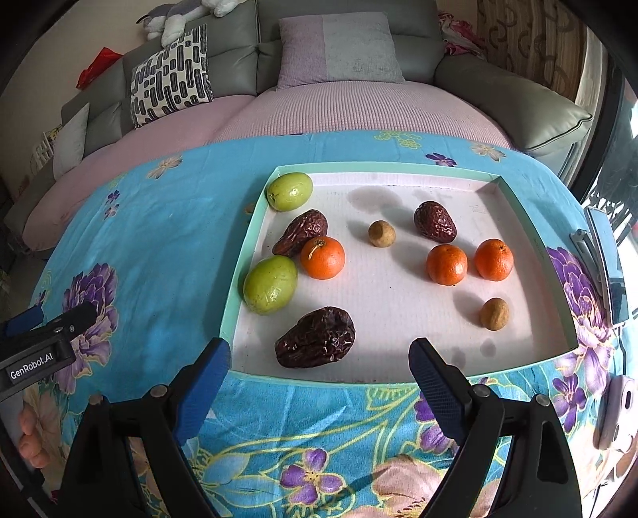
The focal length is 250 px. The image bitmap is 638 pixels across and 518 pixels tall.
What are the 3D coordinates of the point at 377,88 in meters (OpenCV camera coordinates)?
(0.165, -0.509, 0.514)

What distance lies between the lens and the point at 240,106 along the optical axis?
0.691 m

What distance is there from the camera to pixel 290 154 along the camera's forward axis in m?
0.335

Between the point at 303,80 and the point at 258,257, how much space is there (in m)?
0.691

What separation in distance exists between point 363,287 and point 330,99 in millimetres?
518

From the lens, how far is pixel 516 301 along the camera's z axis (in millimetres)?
172

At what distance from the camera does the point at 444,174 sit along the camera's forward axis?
252mm

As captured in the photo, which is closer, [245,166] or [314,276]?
[314,276]

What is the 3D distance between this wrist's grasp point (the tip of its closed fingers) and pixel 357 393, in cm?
5.9

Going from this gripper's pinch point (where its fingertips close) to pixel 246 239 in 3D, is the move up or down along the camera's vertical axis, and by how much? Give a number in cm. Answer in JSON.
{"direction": "up", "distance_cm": 6.7}

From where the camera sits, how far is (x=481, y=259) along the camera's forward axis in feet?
0.594

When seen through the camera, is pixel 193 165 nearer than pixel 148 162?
Yes

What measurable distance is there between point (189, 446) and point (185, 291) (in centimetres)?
14.6

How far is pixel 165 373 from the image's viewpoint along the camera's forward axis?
0.170 meters

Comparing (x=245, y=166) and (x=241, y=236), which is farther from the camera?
(x=245, y=166)

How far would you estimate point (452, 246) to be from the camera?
0.585ft

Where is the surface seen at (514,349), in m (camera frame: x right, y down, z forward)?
(0.166, 0.064, 0.150)

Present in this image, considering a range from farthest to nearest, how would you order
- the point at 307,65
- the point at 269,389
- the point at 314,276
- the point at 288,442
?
the point at 307,65, the point at 314,276, the point at 269,389, the point at 288,442

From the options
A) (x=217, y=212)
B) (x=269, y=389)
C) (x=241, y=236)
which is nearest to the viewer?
(x=269, y=389)

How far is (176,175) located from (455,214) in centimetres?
43.1

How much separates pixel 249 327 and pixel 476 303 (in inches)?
7.57

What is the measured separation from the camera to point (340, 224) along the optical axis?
24.0 cm

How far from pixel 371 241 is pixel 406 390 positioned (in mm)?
130

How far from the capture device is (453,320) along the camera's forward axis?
0.173 m

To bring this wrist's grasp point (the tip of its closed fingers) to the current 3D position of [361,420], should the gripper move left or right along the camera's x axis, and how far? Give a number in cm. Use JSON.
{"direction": "right", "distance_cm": 2.8}

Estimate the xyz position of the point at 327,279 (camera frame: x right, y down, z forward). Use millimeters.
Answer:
(8, 5, 206)

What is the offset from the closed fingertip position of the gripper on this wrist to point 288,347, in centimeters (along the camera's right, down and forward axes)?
(-2.1, 1.3, 2.9)
